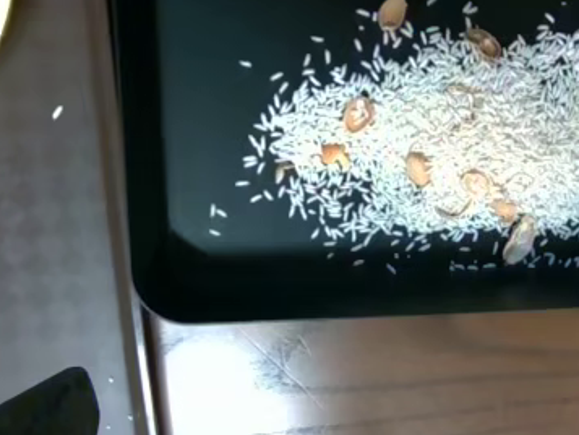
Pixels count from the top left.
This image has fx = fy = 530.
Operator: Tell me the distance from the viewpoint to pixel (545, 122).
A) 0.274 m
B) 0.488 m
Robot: A
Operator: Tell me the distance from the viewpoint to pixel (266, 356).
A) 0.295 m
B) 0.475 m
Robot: A
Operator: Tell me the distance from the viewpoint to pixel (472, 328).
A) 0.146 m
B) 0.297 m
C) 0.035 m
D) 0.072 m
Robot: B
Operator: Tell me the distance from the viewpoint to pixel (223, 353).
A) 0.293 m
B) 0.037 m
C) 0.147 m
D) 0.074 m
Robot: A
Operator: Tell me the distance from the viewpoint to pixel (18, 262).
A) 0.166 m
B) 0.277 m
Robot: B
